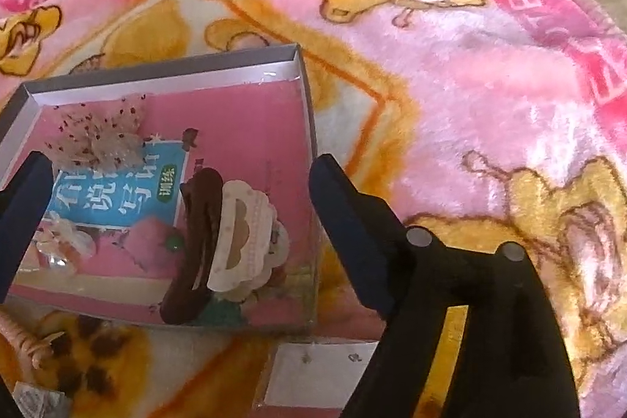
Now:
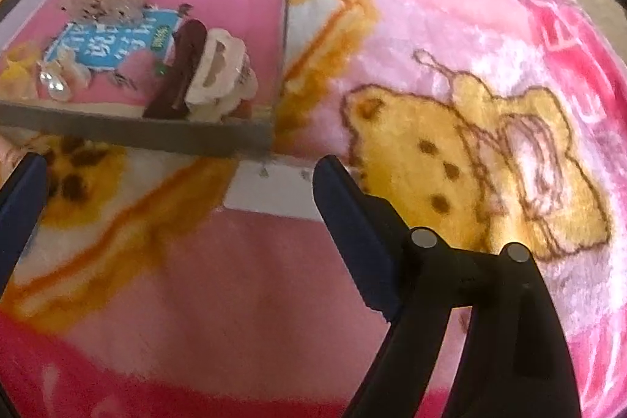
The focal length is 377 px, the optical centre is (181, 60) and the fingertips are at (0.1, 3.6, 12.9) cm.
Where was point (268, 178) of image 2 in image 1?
[311, 363]
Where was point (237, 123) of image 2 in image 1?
[272, 309]
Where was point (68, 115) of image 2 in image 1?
[77, 300]
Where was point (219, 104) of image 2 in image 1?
[248, 285]
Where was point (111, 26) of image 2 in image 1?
[109, 172]
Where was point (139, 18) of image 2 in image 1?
[138, 163]
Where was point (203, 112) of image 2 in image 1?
[230, 295]
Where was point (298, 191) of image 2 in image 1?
[346, 376]
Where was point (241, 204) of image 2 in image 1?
[284, 399]
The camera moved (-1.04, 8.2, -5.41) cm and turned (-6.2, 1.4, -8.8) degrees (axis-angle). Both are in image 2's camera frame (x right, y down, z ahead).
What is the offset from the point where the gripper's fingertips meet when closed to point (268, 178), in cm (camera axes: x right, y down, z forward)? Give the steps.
Match in image 1: (311, 363)
Lens distortion: too large to triangulate
Depth: about 21.0 cm
Right of the camera: about 5.1 cm
Down from the camera: about 6.9 cm
From the fingertips = (right, down, depth) - fingertips = (5.1, 6.9, 21.0) - (0.1, 3.6, 12.9) = (5.0, 3.3, 8.1) cm
Would closing now pinch that exact spot? no
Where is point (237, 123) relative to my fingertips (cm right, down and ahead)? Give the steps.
Match in image 1: (272, 309)
Lens distortion: too large to triangulate
Depth: about 21.7 cm
Right of the camera = (x - centre x) * depth / focal length = (237 - 181) * 21.7 / 377 = 3.2 cm
Down from the camera = (y - centre y) * depth / focal length = (123 - 60) * 21.7 / 377 = 3.6 cm
From the fingertips = (right, down, depth) - fingertips = (3.2, 3.6, 21.7) - (0.1, 3.6, 12.9) = (3.1, 0.0, 8.8) cm
Would closing now pinch that exact spot? no
